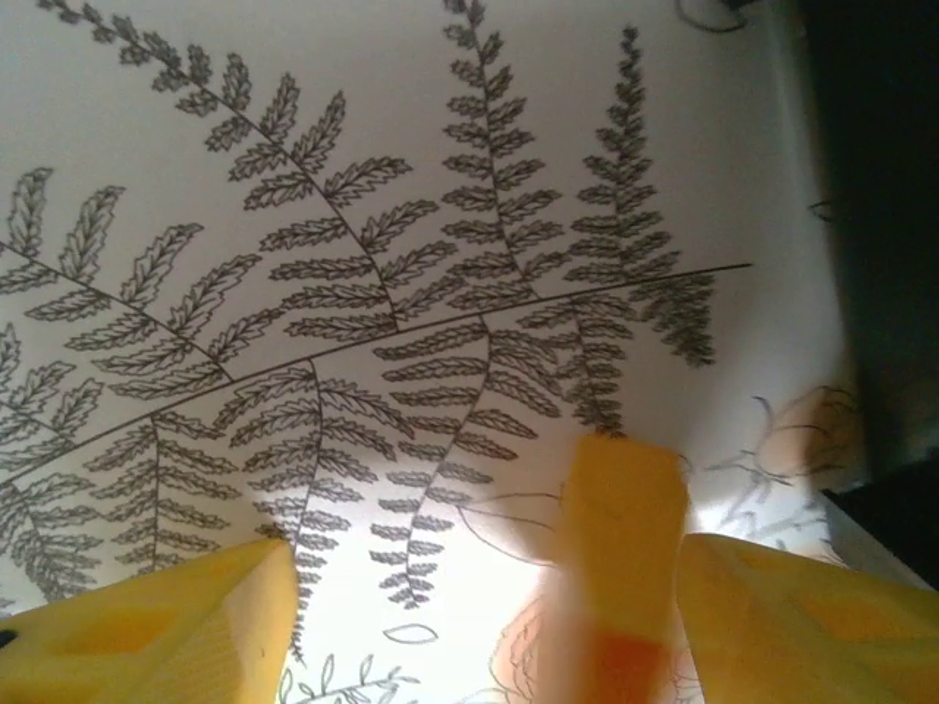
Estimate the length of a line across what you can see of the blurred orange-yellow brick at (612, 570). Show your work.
Physical size ≈ 1.6 cm
Endpoints: (567, 565), (673, 578)
Size in pixels = √((673 − 567)² + (578 − 565)²) = 107 px
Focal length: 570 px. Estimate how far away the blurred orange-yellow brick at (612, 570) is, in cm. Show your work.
Depth = focal length × physical size ÷ size in pixels = 570 × 1.6 ÷ 107 = 8.5 cm
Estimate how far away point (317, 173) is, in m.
0.07
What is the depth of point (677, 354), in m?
0.09
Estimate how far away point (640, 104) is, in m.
0.07
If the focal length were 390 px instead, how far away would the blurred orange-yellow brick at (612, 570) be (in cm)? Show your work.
Depth = focal length × physical size ÷ size in pixels = 390 × 1.6 ÷ 107 = 5.8 cm
